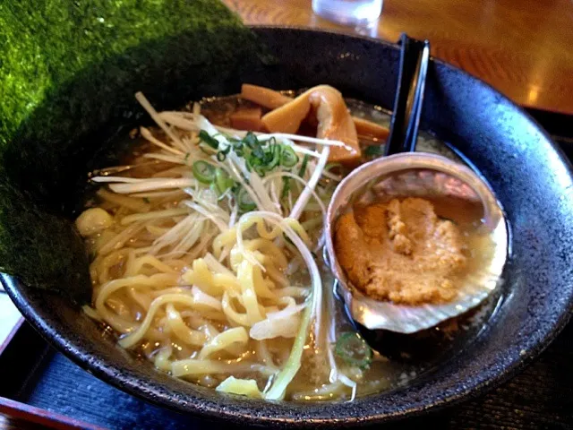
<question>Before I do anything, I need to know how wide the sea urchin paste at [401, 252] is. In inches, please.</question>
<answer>1.9</answer>
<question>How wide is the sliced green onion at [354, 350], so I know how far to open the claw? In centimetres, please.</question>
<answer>1.0</answer>
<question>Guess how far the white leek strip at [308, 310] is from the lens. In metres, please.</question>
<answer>0.298</answer>
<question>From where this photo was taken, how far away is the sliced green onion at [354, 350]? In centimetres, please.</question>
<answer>29.2</answer>
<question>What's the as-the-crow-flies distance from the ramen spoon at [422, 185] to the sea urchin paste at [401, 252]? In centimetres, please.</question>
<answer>4.1</answer>
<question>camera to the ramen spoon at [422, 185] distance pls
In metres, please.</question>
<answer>0.337</answer>
